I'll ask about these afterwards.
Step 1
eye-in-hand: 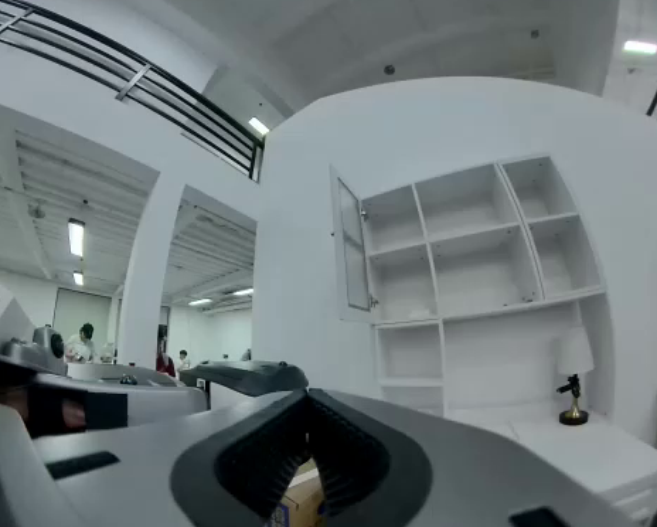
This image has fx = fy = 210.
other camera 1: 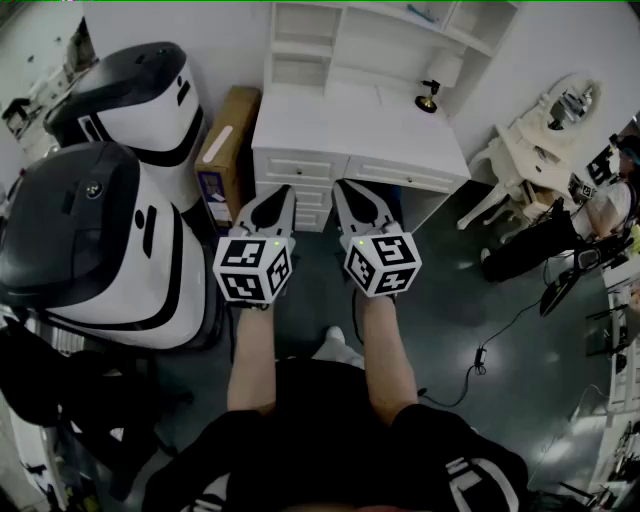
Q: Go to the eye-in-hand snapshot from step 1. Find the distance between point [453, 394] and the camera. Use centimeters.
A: Roughly 85 cm from the viewpoint.
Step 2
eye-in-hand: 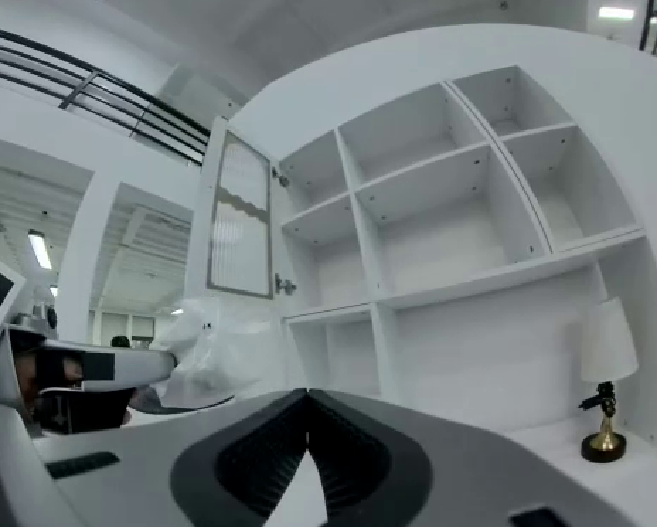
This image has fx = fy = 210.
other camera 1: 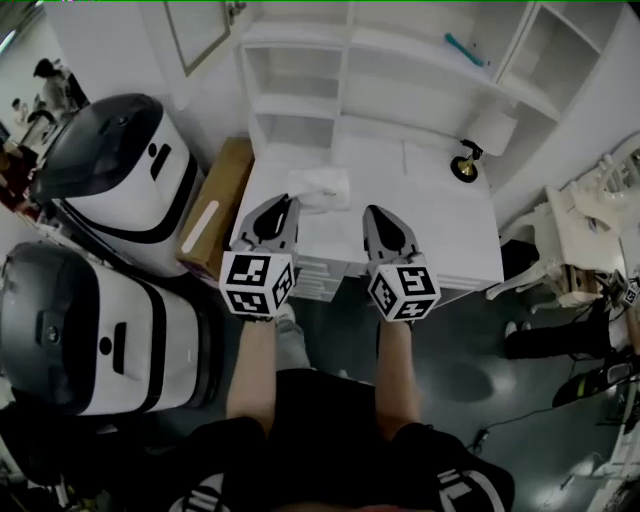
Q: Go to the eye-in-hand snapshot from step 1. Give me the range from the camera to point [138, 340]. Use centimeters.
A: Estimated at 96 cm.
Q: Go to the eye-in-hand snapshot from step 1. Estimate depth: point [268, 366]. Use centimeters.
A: Approximately 95 cm.
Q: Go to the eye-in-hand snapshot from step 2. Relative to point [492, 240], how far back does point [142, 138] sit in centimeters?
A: About 110 cm further away.
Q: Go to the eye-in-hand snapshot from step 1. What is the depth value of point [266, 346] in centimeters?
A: Roughly 156 cm.
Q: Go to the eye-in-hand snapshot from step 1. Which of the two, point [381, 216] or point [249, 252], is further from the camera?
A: That's point [249, 252].
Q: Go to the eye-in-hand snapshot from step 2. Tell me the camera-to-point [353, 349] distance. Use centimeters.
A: The depth is 73 cm.
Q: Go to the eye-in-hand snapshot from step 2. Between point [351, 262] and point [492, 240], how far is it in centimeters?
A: Straight line: 49 cm.
